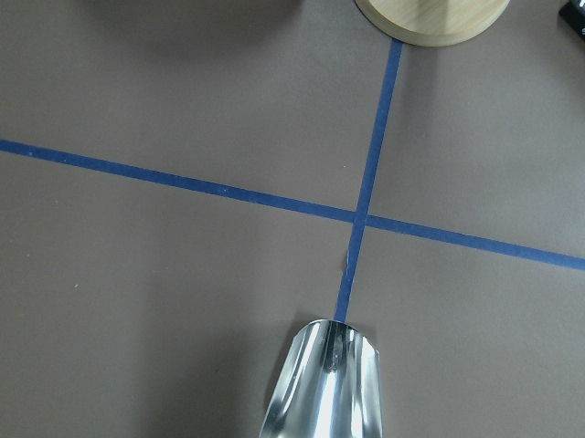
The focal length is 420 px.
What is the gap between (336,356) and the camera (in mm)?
344

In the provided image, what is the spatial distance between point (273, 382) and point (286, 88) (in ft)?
0.827

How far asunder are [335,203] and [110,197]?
0.192 m

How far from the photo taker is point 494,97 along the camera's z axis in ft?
1.202

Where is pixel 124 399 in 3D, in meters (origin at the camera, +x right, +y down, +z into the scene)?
(-0.142, 0.153, 0.355)

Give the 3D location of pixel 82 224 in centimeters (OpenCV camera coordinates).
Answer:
(-17.9, 0.6, 35.9)

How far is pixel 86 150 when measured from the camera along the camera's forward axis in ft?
1.184

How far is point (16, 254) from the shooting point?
35.8 centimetres

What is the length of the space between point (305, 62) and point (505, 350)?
0.986 feet

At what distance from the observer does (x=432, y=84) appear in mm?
366

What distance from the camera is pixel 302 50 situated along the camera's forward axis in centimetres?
36.6

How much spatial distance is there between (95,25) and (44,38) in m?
0.046

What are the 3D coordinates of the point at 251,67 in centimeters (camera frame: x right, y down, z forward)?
(-3.6, -12.9, 36.5)

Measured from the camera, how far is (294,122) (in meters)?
0.364

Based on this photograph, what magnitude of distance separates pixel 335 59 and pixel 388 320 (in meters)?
0.229

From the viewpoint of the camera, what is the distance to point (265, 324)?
1.175 ft

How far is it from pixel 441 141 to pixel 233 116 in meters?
0.181

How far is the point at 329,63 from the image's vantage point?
0.366 metres
